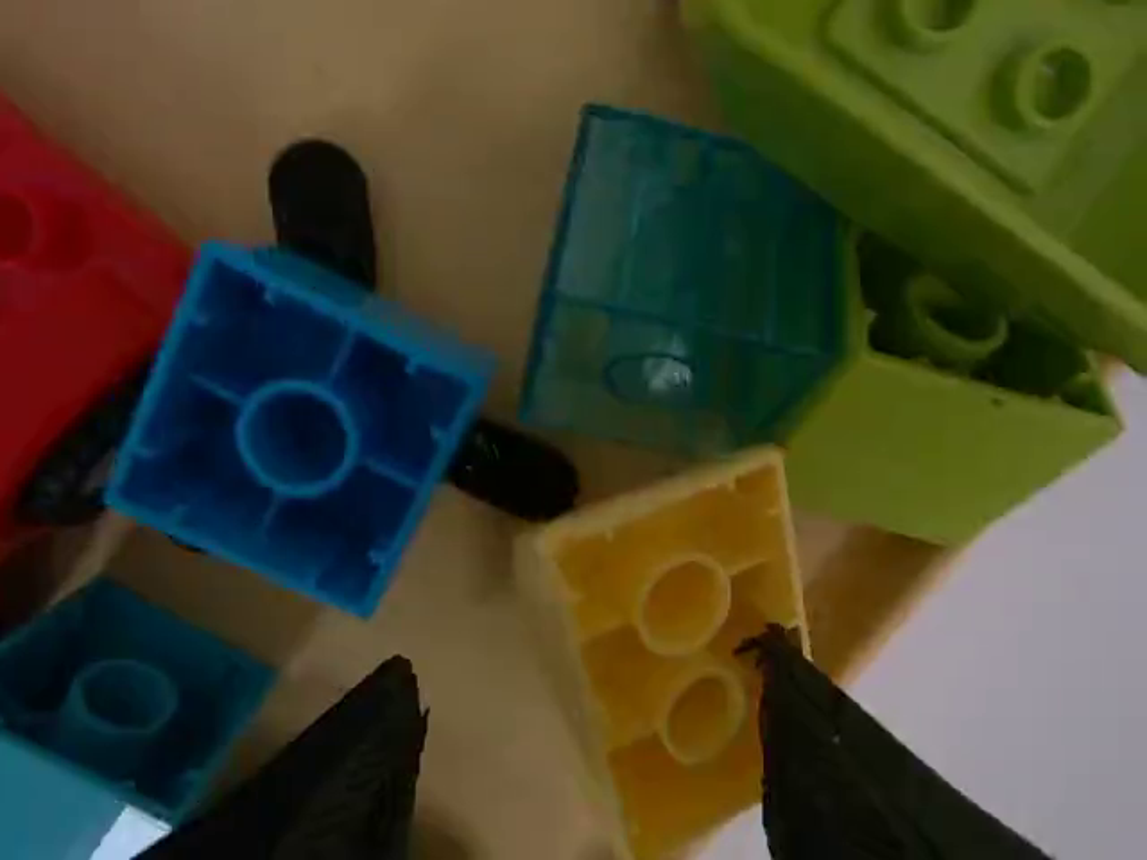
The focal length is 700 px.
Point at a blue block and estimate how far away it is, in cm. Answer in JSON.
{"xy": [296, 441], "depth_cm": 8.3}
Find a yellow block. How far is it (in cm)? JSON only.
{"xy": [683, 658], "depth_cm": 8.9}
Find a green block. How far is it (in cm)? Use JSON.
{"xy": [931, 430], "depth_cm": 7.8}
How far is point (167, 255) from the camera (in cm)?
8.3
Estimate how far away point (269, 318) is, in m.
0.080
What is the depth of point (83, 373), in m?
0.075
